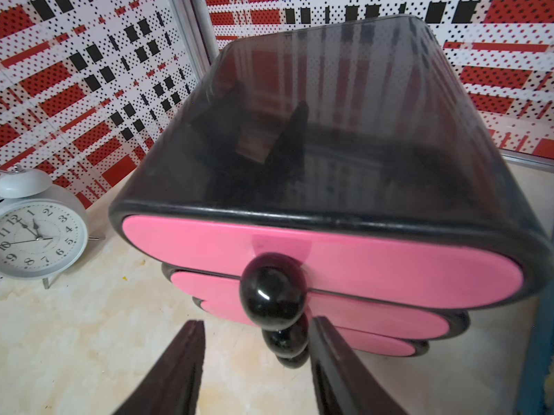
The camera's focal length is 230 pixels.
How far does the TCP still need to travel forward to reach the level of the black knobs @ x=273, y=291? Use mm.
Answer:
9 mm
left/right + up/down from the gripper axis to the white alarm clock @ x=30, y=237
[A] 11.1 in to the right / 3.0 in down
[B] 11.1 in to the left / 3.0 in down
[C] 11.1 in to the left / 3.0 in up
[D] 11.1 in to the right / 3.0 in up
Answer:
[B] 11.1 in to the left / 3.0 in down
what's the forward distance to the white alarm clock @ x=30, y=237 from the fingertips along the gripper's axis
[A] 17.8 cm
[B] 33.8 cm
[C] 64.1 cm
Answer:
[A] 17.8 cm
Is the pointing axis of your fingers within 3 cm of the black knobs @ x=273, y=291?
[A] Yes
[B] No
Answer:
[A] Yes
